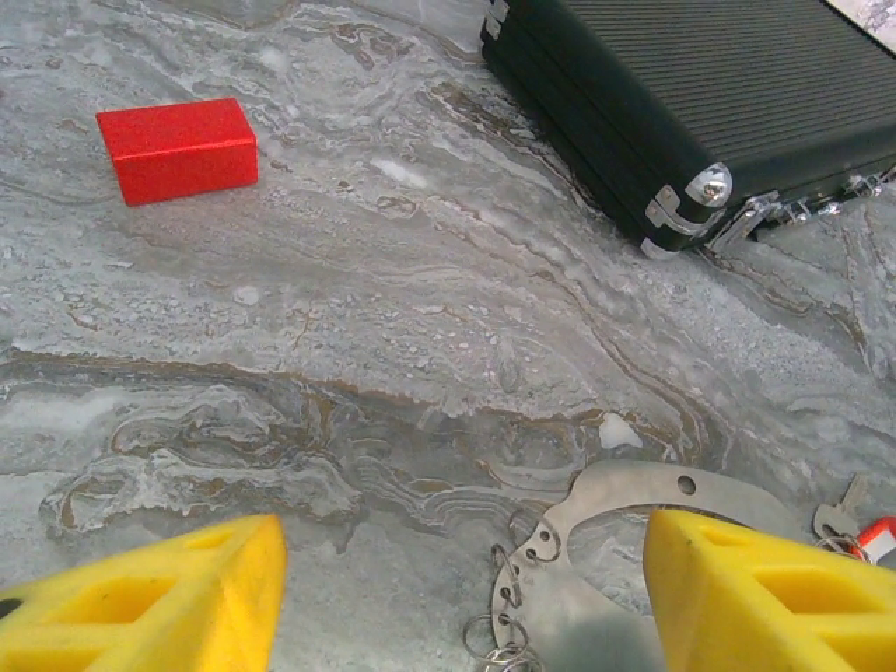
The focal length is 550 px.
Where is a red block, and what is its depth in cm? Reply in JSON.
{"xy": [178, 150], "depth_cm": 23.6}
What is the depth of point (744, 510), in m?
0.253
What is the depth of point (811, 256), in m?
0.370
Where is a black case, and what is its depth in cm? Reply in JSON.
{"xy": [710, 119], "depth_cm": 28.7}
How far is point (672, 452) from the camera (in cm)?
25.9
